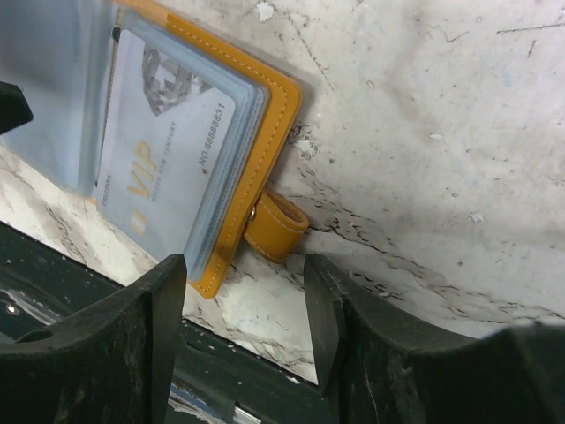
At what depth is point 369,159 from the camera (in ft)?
0.42

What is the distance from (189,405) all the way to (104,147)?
0.550ft

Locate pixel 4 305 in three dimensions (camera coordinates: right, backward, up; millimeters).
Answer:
(-222, -291, -74)

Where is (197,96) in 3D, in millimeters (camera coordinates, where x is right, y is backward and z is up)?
(-29, -129, 39)

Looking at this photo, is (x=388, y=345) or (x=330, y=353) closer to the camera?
(x=388, y=345)

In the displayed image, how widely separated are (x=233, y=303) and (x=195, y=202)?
0.06 metres

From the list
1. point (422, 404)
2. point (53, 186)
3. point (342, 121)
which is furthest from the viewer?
point (53, 186)

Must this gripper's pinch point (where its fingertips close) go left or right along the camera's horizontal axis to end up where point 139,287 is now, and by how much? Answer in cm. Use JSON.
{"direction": "left", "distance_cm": 2.5}

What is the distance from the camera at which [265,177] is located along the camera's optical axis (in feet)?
0.45

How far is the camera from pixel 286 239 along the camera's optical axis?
0.465ft

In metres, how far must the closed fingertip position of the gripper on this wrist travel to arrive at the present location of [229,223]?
0.02

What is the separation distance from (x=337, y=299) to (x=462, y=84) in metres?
0.07

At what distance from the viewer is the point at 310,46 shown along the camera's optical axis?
0.12 metres

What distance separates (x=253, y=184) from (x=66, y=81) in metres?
0.09

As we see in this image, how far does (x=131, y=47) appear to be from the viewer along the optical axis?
136mm

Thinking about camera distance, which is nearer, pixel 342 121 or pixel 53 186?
pixel 342 121

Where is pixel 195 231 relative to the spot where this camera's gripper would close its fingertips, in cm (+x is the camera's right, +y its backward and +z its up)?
(-2.1, -0.5, 1.1)

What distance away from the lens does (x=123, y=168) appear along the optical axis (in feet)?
0.52

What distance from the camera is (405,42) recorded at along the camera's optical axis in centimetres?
11.0

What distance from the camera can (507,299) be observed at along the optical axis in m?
0.13

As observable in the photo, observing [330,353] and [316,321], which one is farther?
[316,321]

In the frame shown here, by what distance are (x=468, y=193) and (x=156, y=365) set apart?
0.341 ft

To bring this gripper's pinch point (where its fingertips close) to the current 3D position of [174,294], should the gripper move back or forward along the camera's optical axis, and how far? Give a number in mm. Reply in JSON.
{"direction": "back", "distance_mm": 25}

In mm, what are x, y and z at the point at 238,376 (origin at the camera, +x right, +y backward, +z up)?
(-24, -206, -89)

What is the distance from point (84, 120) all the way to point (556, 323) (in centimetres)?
19.3

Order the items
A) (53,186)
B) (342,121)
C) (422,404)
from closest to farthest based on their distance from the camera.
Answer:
(422,404), (342,121), (53,186)

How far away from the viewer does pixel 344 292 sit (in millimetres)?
101
